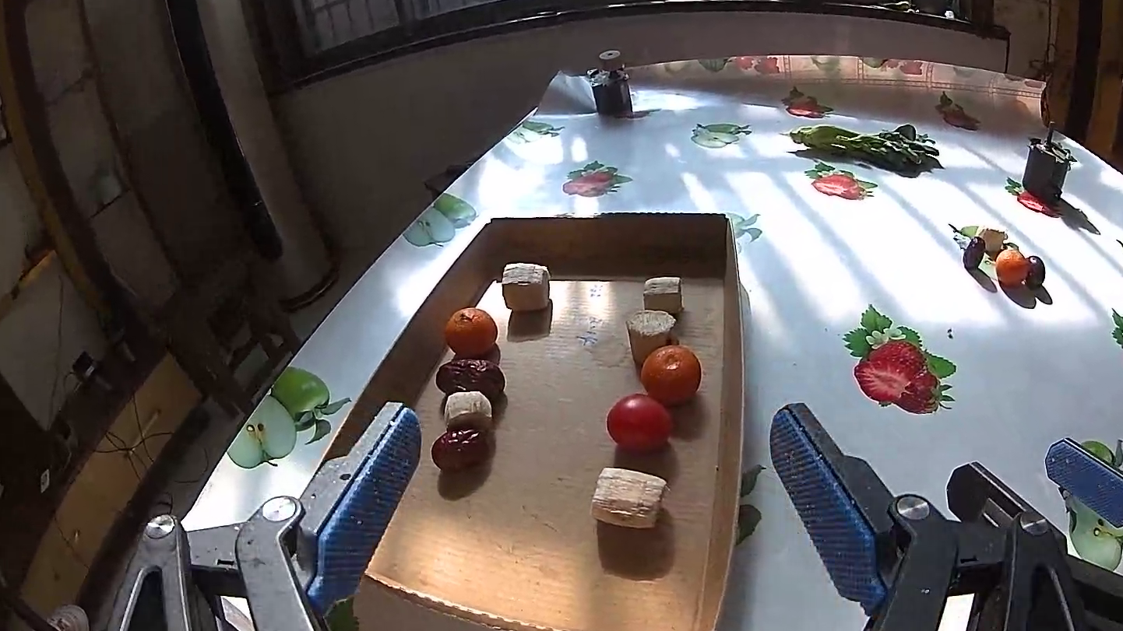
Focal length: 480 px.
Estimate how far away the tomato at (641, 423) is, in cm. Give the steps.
Physical size ≈ 3.3 cm
Edges: (606, 421), (672, 425)
Size in pixels = √((672 - 606)² + (425 - 421)²) = 66 px
Depth = focal length × physical size / size in pixels = 480 × 3.3 / 66 = 24.0 cm
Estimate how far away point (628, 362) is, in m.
0.295
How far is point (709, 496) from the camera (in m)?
0.214
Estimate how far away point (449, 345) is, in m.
0.309
